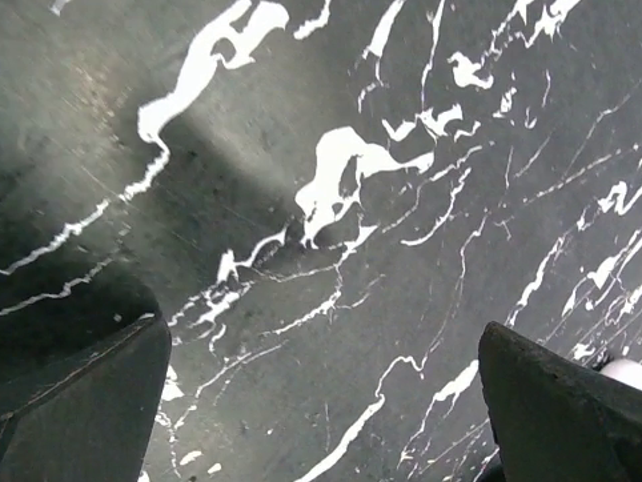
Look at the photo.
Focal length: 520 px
(1) Of pixel [43, 211] and pixel [304, 196], which one is farther from the camera? Answer in a sentence.
Solution: Pixel [304, 196] is the more distant one.
(2) So how far away from us is pixel [550, 184] in this picture? Tell me briefly.
Solution: About 23.1 cm.
(3) Please report the distance between the lens and pixel [589, 108]. Tell me briefly.
Solution: Approximately 23.1 cm.
